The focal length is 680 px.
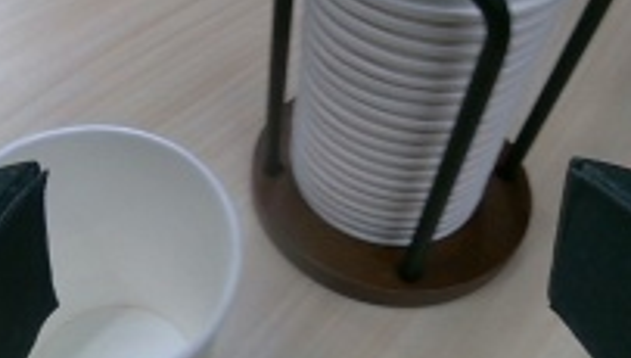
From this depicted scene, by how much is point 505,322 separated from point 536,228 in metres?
0.05

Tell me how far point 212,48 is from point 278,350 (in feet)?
0.51

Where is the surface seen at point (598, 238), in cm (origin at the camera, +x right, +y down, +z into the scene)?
(3.5, 0.7, 9.0)

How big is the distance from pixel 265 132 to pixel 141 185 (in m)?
0.07

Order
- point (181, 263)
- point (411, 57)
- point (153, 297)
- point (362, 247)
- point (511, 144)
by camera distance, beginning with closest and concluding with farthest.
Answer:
1. point (411, 57)
2. point (181, 263)
3. point (153, 297)
4. point (362, 247)
5. point (511, 144)

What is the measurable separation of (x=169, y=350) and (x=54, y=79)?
142 mm

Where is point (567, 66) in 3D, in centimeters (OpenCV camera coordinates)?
(8.1, -3.7, 22.8)

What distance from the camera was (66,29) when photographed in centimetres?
31.2

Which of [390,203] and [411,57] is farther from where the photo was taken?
[390,203]

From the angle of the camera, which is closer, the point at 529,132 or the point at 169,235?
the point at 169,235

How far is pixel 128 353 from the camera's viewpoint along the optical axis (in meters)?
0.21

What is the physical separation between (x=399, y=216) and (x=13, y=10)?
0.22 m

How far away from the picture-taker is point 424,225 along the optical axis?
21.3 centimetres

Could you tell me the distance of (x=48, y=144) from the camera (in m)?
0.17

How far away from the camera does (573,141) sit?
0.31m

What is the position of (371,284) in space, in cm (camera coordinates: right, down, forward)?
(1.8, 3.6, 23.3)

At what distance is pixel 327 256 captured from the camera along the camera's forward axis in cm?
23.7

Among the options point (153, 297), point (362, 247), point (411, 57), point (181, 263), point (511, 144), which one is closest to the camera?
point (411, 57)

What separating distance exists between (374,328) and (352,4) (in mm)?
112

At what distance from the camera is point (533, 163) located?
29.5cm

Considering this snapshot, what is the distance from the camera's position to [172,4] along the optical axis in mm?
334

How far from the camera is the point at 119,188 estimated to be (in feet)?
0.61
